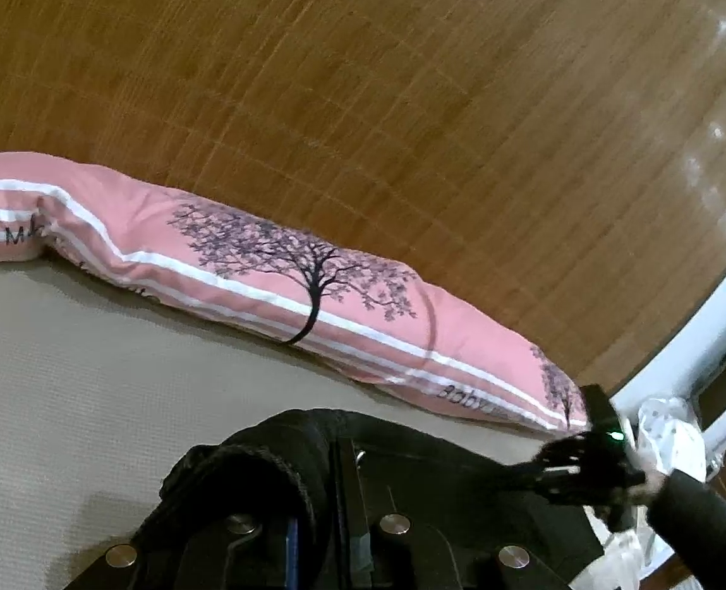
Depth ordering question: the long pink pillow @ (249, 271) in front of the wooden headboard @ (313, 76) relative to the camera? yes
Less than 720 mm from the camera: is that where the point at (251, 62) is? yes
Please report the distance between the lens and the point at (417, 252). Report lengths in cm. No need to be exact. approximately 55 cm
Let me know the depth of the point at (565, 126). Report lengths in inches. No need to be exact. approximately 18 in
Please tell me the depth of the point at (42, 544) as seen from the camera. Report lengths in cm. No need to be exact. approximately 11 cm
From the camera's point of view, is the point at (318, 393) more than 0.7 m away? no
